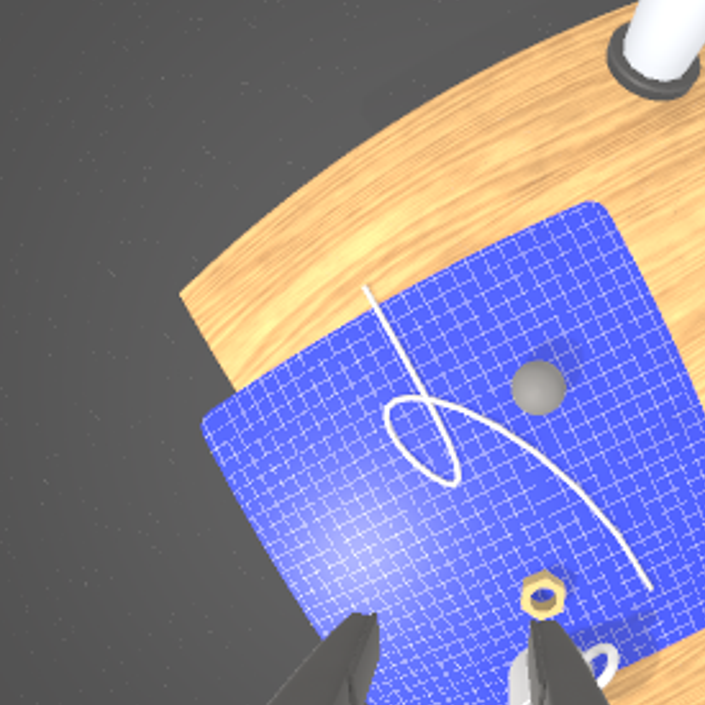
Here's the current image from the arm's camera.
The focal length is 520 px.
> how far the ball at pixel (539, 388) from the nut at pixel (542, 606)
Answer in meters.
Looks like 0.207 m.
> how far the surface at (644, 8) from the surface at (396, 19)
Answer in meters.
Looks like 1.127 m.
> how far the surface at (278, 275) from the surface at (475, 21)
Answer in meters.
Looks like 1.110 m.
> how far the surface at (85, 229) from the surface at (126, 362)
Answer in meters.
Looks like 0.466 m.
> Pick the farther one: the surface at (126, 362) or the nut at pixel (542, 606).
It would be the surface at (126, 362).
> What's the camera depth reading for the ball at pixel (539, 388), in meters?
I'd estimate 0.378 m.
> distance camera the surface at (475, 21)
Answer in meters.
Around 1.170 m.
